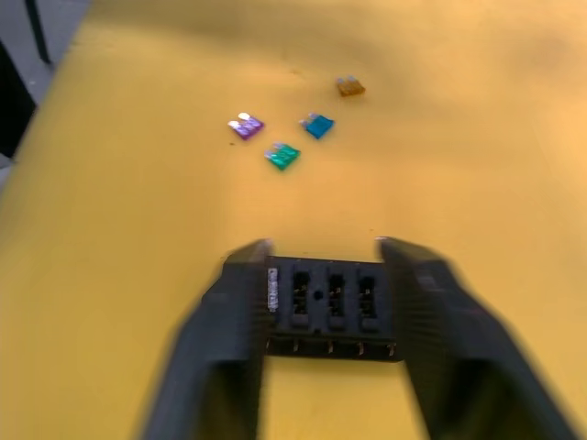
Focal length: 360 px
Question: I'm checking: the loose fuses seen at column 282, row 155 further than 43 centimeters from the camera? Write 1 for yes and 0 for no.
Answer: 0

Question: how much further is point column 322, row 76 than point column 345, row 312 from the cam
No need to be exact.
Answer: 10 centimeters behind.

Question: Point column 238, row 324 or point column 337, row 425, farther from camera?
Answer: Point column 337, row 425 lies farther out.

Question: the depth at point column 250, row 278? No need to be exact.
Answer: Maybe 7 centimeters.

